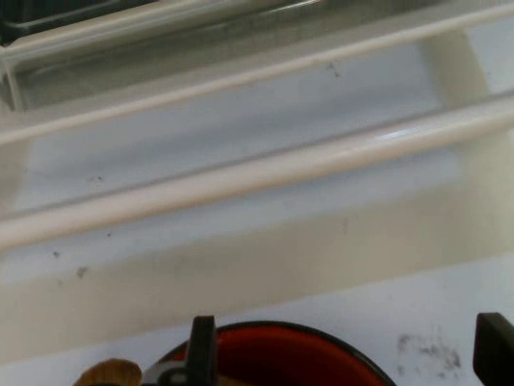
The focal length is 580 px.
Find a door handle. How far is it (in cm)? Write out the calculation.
Location: (245, 183)
Edges: (233, 165), (240, 193)
Span in pixels = √((240 − 233)² + (193 − 165)²) = 29 px
Real span ≈ 1.4 cm
Depth = focal length × real span / span in pixels = 580 × 1.4 / 29 = 28.0 cm
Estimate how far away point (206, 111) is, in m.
0.485
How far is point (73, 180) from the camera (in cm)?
47.1
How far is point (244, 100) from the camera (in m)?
0.483
